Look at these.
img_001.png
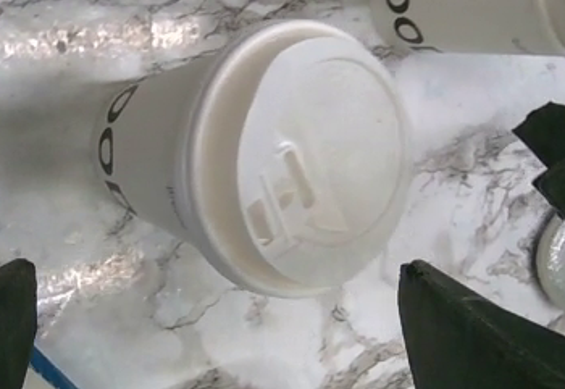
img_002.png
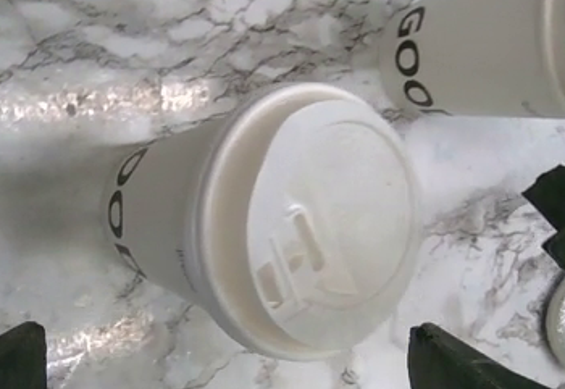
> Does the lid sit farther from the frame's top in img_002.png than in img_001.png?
Yes
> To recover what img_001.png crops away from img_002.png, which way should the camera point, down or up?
Up
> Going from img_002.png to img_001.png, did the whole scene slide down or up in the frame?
Up
